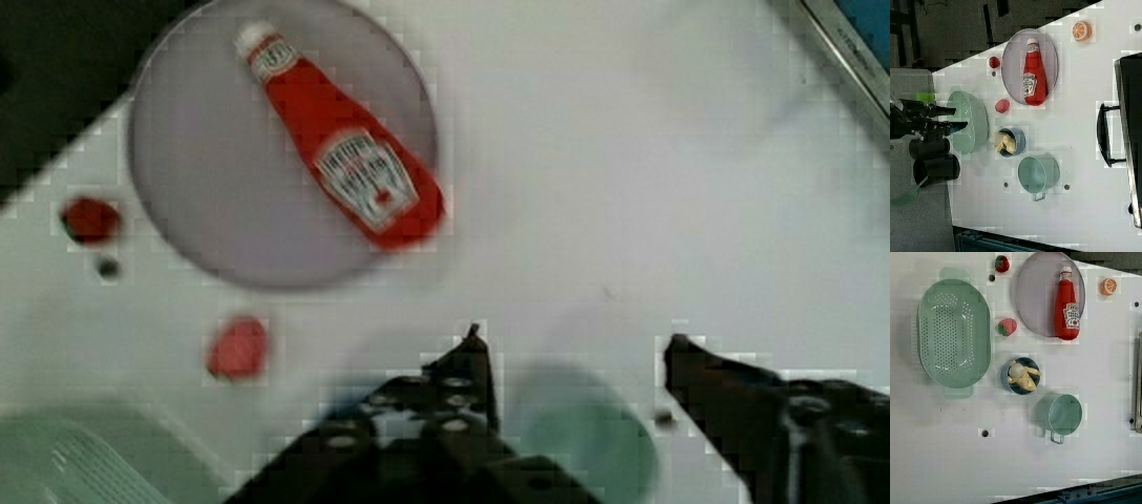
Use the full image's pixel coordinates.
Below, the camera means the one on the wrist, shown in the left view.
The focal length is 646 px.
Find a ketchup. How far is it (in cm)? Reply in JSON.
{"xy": [341, 159], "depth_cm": 49.7}
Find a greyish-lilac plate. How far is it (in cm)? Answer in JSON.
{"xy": [197, 179], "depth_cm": 52.9}
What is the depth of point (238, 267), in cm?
54.2
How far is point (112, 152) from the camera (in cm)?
53.5
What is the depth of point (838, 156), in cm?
55.8
